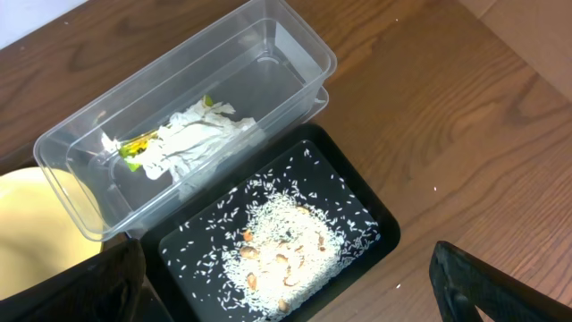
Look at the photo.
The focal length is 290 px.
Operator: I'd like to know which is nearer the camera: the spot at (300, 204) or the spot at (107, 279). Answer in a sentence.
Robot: From the camera's viewpoint, the closer of the spot at (300, 204) and the spot at (107, 279) is the spot at (107, 279).
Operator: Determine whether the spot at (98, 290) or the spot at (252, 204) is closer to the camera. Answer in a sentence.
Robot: In the comparison between the spot at (98, 290) and the spot at (252, 204), the closer to the camera is the spot at (98, 290).
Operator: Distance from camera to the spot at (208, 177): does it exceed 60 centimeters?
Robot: No
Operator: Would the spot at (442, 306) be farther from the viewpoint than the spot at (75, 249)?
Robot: No
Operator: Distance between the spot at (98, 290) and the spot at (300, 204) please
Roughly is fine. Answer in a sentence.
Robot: From the spot at (98, 290) to the spot at (300, 204) it is 32 centimeters.
